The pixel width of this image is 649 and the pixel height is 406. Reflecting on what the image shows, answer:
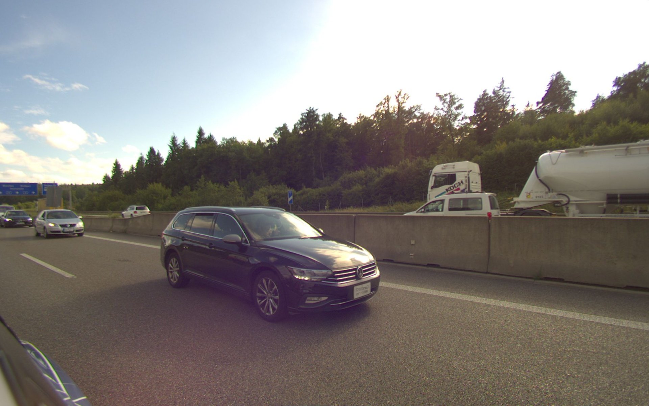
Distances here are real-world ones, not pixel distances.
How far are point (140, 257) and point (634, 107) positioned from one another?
58.0 meters

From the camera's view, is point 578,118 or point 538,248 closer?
point 538,248

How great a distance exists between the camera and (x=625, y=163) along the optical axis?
44.1 ft

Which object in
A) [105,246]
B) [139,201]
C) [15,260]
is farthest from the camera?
[139,201]

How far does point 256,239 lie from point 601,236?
6.15 m

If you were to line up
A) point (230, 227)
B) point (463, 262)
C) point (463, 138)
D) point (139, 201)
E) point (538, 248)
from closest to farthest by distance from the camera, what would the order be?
point (230, 227)
point (538, 248)
point (463, 262)
point (463, 138)
point (139, 201)

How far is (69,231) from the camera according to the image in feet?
58.1

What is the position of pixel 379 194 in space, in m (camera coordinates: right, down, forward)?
(7.68, -0.88, 43.12)

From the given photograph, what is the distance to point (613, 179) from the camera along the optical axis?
13731mm

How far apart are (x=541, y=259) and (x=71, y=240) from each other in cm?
1963

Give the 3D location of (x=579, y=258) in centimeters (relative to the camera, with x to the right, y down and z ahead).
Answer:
(472, 100, 613)

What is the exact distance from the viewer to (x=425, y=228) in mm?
8073

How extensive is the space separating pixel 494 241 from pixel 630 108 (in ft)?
171

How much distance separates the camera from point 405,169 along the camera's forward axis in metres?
42.0

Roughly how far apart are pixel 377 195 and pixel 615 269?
39.0 m

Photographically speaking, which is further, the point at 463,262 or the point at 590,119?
the point at 590,119

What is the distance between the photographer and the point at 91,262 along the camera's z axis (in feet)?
30.8

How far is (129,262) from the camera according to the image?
30.8ft

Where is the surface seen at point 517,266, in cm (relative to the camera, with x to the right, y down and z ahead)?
(392, 125, 667)

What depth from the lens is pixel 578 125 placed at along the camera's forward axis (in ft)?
159

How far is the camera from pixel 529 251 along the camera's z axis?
21.7ft

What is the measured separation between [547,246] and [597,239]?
30.0 inches

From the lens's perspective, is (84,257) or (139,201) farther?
(139,201)
